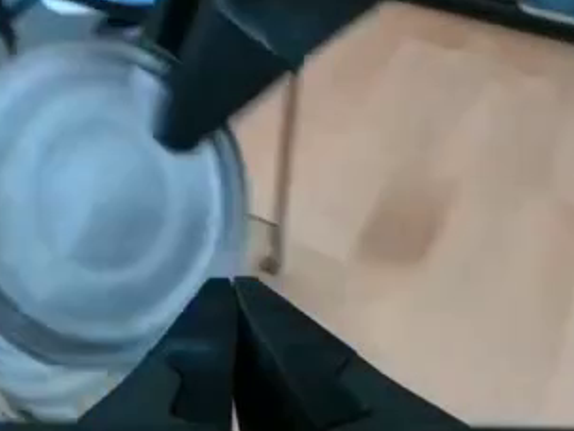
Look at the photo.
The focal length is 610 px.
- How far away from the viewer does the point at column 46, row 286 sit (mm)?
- Its depth is about 145 mm.
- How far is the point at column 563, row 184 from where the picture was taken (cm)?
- 48.7 cm or so.
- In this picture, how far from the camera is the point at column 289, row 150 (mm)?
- The point at column 289, row 150 sits about 494 mm away.
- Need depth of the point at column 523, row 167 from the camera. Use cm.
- 49.7 cm.
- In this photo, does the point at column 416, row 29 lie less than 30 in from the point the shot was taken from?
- yes
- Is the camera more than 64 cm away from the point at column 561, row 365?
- no
